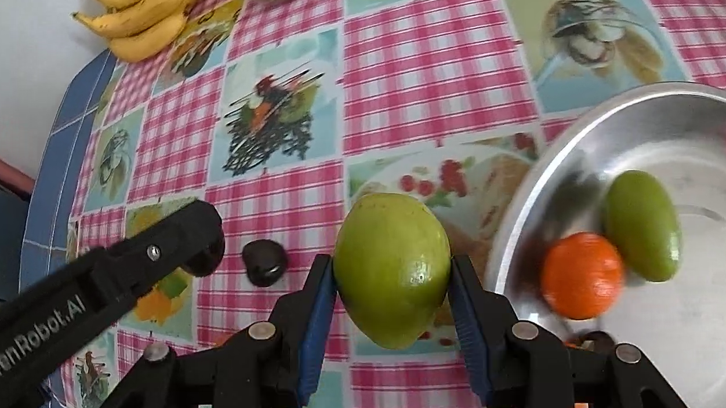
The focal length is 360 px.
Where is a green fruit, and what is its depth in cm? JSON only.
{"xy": [392, 267], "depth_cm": 10.3}
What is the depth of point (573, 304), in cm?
13.3
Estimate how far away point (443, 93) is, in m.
0.224
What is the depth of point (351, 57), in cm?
25.9
